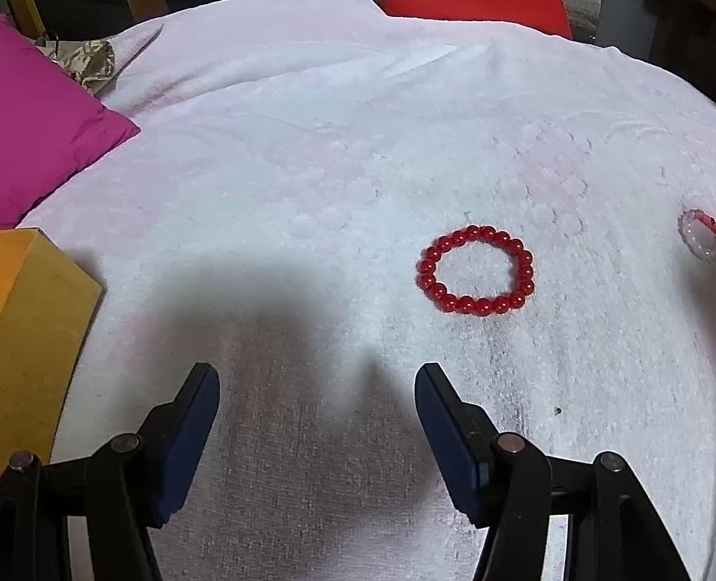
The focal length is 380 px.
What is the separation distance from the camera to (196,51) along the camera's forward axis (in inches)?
15.50

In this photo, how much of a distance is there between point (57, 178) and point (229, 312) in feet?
0.997

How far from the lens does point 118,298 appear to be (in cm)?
19.5

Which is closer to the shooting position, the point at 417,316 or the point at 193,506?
the point at 193,506

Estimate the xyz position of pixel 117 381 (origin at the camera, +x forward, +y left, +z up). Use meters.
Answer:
(0.163, 0.124, -0.050)

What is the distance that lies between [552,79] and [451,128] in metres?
0.197

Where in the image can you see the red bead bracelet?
[476, 270]

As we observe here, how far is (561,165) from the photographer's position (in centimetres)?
23.8

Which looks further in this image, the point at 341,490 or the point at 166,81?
the point at 166,81

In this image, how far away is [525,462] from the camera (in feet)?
0.237

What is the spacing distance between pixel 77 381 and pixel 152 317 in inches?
2.39

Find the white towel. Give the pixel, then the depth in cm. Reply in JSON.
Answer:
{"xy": [314, 160], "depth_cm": 25.8}

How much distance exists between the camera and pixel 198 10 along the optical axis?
43.0cm

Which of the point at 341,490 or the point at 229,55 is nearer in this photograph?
the point at 341,490

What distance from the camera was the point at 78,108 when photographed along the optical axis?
0.302 meters

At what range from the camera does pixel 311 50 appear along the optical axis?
1.293ft

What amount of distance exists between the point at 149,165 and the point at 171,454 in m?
0.304

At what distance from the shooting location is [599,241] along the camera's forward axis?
0.644 ft

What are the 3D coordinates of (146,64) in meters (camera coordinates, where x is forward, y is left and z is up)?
(0.388, 0.287, 0.316)
